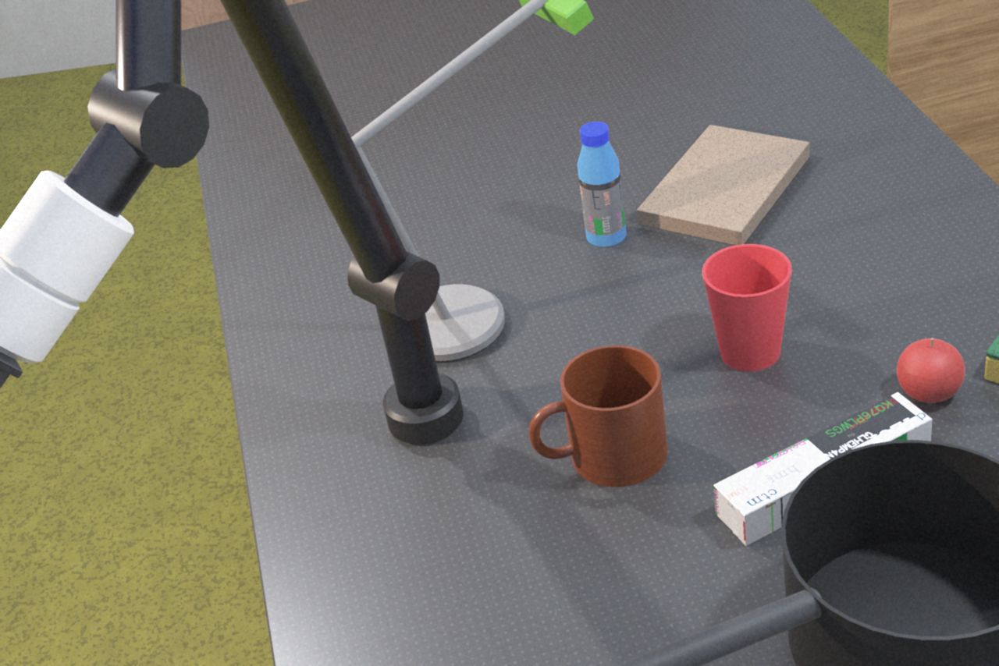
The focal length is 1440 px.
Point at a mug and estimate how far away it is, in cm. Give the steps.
Position in the image: (609, 433)
Edges: (580, 474), (645, 352)
Size in pixels = sqrt((645 - 580)**2 + (474 - 352)**2) = 138 px
True size ~ 12.6 cm
Distance from the camera = focal length * true size / size in pixels = 1440 * 12.6 / 138 = 131.5 cm
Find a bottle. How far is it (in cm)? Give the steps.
Position in the image: (600, 187)
Edges: (580, 186), (620, 181)
Size in pixels = sqrt((620 - 580)**2 + (186 - 181)**2) = 40 px
True size ~ 4.4 cm
Distance from the camera = focal length * true size / size in pixels = 1440 * 4.4 / 40 = 158.4 cm
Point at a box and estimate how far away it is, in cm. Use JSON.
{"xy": [724, 185], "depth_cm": 162.6}
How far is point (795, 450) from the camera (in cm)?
125.5
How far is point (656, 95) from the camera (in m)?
1.84
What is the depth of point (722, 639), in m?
0.99
